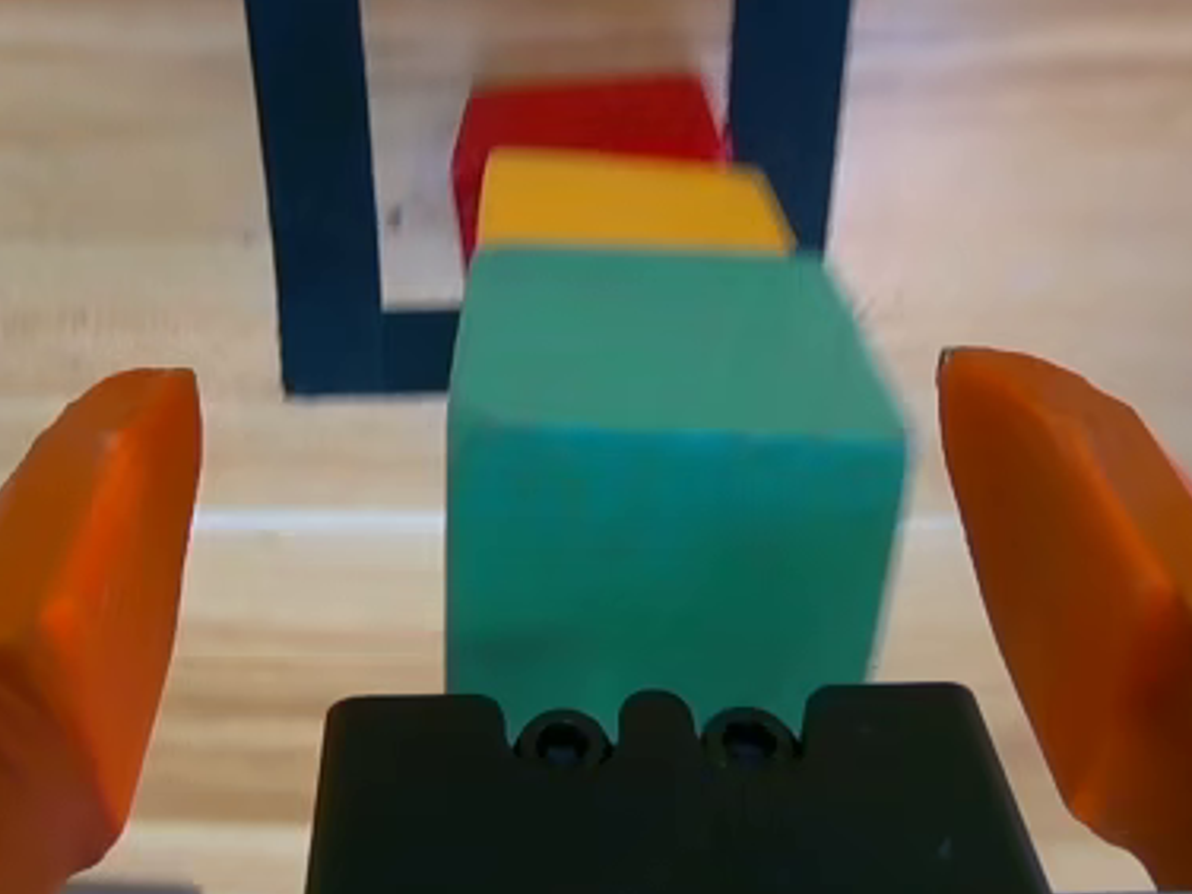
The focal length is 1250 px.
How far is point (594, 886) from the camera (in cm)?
6.8
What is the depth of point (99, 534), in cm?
10.5
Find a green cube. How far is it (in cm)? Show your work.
Position in the image: (676, 435)
Edge pixels: (448, 489), (901, 489)
Size in the image = 901 - 448 = 453 px
True size: about 3.9 cm
Depth = focal length * true size / size in the image = 1250 * 3.9 / 453 = 10.8 cm
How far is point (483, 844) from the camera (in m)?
0.070
